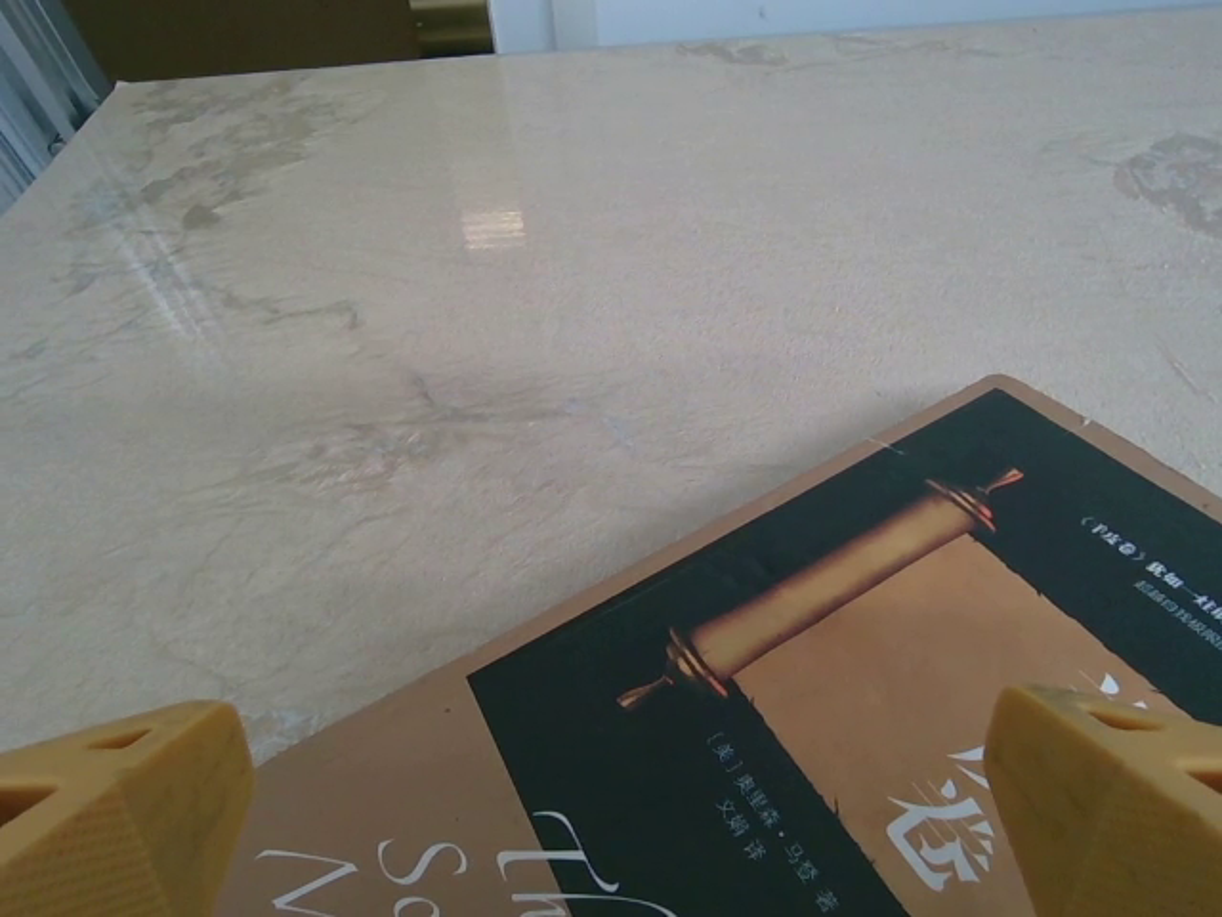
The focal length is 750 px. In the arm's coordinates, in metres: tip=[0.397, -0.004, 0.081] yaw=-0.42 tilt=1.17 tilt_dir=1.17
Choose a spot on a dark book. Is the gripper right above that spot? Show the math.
Dark book: at (821, 726)
Spot straight below the gripper: (632, 825)
Error right in the image ≈ 0.033 m
Error up in the image ≈ 0.015 m
Image right, in the arm's axes = (cos(yaw), sin(yaw)) = (cos(-0.42), sin(-0.42)) = (0.913, -0.408)
Image up, in the arm's axes = (-sin(yaw), cos(yaw)) = (0.408, 0.913)
Move = error right × image right + error up × image up = 0.033 × (0.913, -0.408) + 0.015 × (0.408, 0.913) = (0.036, 0.000) m
New position = tip + move = (0.397, -0.004) + (0.036, 0.000) = (0.433, -0.004) m
Distance to move = √(0.036² + 0.000²) = 0.036 m
Lined up (within 0.02 m)? 0.036 ≥ 0.02, so no
